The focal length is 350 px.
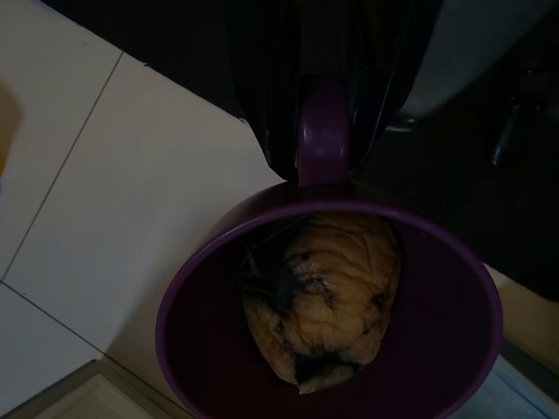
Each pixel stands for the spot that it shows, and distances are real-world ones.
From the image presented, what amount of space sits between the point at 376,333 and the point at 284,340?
0.115 ft

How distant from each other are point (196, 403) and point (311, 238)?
0.069 m

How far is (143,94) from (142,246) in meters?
0.281

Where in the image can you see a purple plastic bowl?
(445, 323)

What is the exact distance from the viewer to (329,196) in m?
0.073

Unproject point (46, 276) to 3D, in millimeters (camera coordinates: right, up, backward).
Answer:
(-450, -117, -663)

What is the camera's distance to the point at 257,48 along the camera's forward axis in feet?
0.207

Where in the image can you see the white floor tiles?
(105, 175)

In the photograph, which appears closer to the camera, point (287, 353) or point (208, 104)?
point (287, 353)

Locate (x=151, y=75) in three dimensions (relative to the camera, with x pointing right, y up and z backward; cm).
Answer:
(-23.6, 25.8, -63.5)

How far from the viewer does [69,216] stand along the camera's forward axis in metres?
0.655

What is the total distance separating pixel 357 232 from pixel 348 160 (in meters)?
0.045

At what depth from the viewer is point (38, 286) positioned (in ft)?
2.180

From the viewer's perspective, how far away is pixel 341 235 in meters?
0.124

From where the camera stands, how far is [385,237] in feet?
0.422

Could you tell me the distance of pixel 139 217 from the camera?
2.107 feet

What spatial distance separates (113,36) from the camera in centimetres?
64.1

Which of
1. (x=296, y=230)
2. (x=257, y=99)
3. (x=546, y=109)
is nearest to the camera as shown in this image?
(x=257, y=99)

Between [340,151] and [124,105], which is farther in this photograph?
[124,105]
